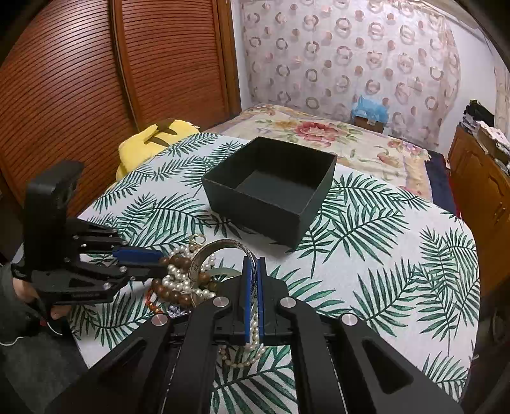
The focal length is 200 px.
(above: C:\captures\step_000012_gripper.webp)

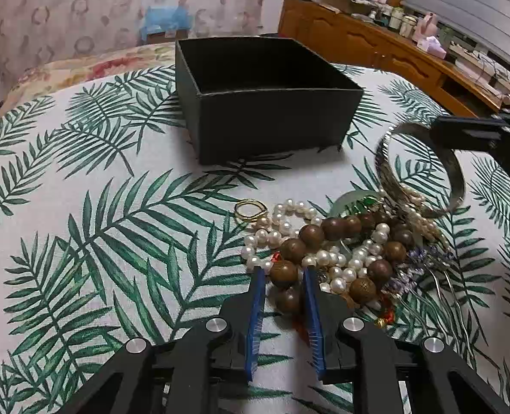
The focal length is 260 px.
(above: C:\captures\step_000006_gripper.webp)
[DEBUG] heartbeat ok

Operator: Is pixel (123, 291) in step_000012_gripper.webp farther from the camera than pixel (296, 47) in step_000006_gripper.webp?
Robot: no
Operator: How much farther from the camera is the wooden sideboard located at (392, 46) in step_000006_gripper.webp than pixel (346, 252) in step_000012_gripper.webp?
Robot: 0.908 metres
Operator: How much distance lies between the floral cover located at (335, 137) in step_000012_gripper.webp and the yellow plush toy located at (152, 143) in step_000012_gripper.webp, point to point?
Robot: around 0.962 metres
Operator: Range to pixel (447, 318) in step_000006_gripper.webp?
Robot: around 0.127 metres
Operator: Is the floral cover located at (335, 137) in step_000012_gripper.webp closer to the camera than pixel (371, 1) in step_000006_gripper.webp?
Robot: yes
